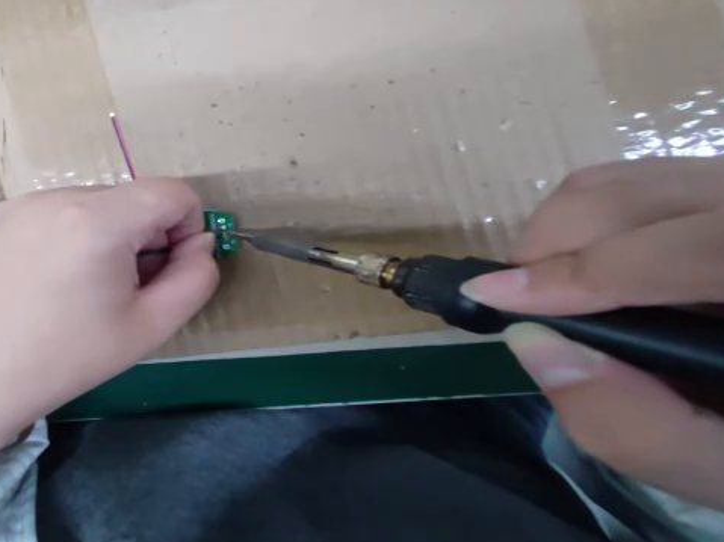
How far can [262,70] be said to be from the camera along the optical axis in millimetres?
188

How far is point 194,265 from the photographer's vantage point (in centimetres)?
15.8

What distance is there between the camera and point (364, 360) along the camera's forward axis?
0.250m

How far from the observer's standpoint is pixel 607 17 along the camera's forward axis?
22.8 centimetres

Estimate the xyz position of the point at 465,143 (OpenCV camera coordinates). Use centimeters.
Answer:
(4.1, -6.9, 22.4)

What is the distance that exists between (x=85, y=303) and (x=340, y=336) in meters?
0.127

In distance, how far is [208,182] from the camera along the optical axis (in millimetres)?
194

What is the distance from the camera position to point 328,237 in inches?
8.47

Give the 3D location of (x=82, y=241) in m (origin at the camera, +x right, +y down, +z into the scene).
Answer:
(-0.068, -0.007, 0.112)

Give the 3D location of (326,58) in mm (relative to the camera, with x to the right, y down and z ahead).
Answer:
(-8, -115, 196)

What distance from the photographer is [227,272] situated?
0.203 m

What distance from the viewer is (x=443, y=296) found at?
0.472 ft

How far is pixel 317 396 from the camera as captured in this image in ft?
0.809

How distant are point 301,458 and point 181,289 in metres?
0.127

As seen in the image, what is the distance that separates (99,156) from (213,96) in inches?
2.36
